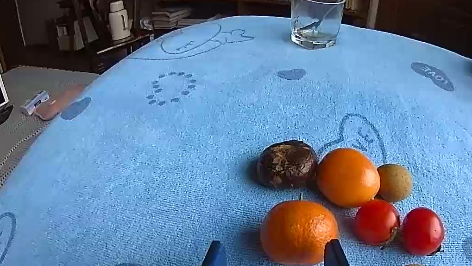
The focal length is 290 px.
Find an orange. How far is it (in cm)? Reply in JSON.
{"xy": [297, 229], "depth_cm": 13.2}
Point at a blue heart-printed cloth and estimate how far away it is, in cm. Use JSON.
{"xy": [119, 200], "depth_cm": 17.1}
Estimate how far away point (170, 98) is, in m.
0.25
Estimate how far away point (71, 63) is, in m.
2.08
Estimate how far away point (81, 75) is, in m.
1.15
